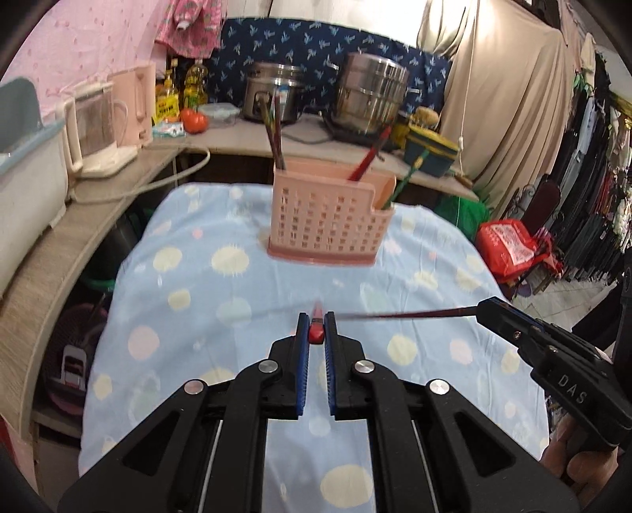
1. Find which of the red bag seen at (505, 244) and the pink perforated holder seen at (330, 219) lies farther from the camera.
It would be the red bag.
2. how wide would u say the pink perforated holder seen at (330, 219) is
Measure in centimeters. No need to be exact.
Close to 18 centimeters.
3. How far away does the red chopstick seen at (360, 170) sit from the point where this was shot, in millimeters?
About 350 millimeters.
